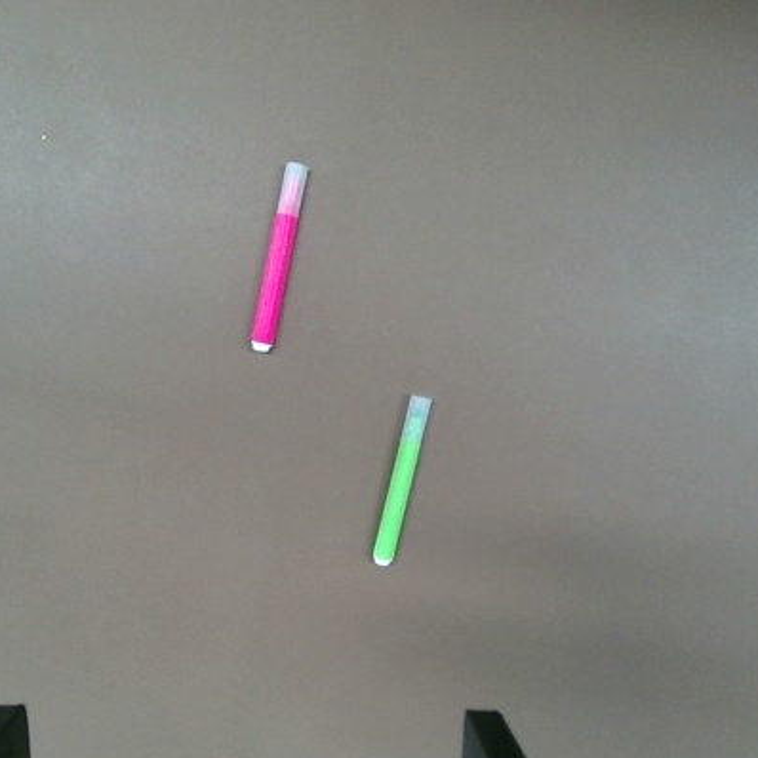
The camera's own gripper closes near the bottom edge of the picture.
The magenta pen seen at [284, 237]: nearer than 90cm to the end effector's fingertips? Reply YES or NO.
YES
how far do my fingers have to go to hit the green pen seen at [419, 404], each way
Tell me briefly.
Estimate: 10.0cm right, 5.6cm up and 39.0cm forward.
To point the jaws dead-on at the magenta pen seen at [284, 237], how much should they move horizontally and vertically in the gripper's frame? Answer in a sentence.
Go 0.1cm right and 17.6cm up.
